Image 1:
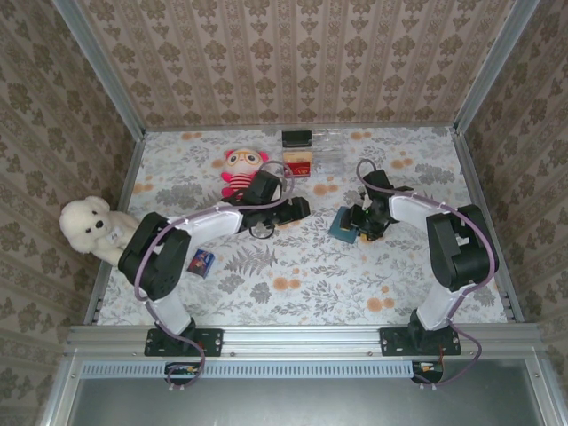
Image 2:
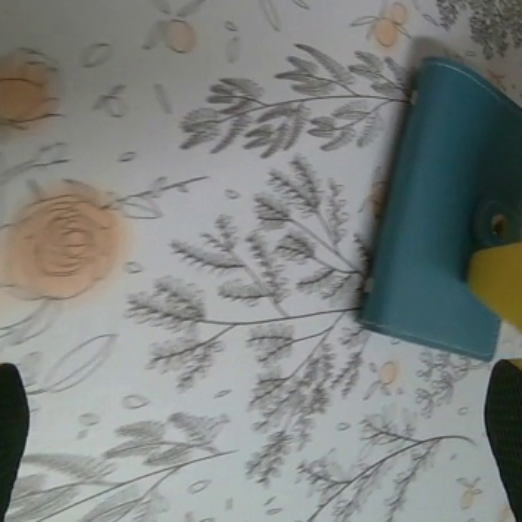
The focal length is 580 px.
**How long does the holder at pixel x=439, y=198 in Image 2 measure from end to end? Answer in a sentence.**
Judging from the image, the holder at pixel x=439, y=198 in Image 2 is about 105 millimetres long.

